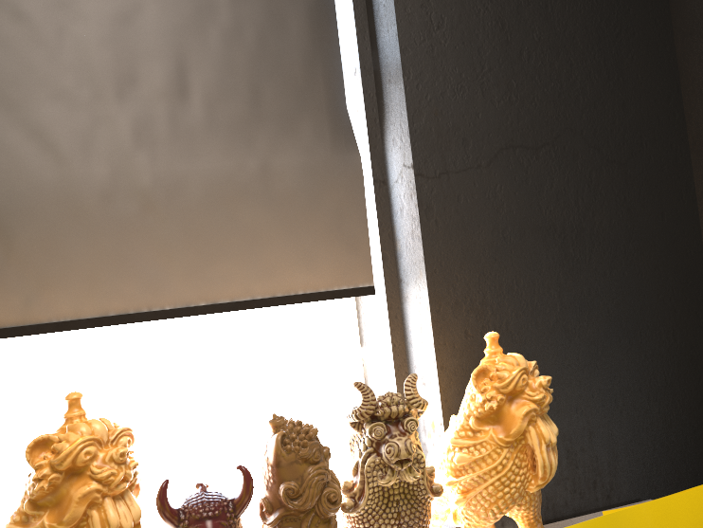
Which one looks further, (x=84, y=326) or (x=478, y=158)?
(x=478, y=158)

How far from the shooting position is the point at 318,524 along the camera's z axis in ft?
6.56

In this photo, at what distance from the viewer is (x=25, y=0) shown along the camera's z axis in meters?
2.44

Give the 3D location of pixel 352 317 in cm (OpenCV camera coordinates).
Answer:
(0, 19, 306)

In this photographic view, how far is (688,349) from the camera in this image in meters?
2.97

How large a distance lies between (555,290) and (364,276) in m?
0.63

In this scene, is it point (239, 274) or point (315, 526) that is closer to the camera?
point (315, 526)

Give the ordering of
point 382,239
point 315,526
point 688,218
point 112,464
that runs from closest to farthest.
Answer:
point 112,464 < point 315,526 < point 382,239 < point 688,218

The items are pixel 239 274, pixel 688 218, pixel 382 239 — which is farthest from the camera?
pixel 688 218

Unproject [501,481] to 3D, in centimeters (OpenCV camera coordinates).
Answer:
(38, 55, 215)

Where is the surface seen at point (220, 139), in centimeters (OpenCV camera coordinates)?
(-42, -39, 263)

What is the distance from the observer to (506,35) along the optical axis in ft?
9.12

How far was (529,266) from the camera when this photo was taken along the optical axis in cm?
276

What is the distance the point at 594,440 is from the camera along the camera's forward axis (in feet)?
9.22

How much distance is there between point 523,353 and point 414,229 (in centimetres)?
53

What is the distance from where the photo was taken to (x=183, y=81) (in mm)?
2599

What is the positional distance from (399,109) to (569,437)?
1200 mm

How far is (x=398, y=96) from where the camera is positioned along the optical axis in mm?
2672

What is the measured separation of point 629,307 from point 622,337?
0.11 meters

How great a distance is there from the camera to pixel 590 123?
9.45 ft

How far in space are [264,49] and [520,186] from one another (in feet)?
3.12

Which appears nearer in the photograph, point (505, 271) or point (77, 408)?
point (77, 408)

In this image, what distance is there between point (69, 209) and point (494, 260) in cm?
132
